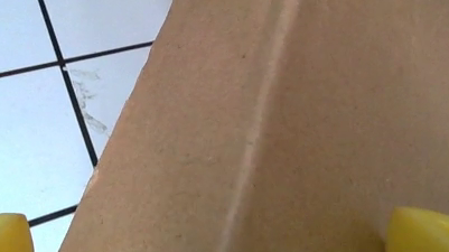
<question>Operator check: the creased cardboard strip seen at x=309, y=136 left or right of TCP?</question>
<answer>Right, judging by the image.</answer>
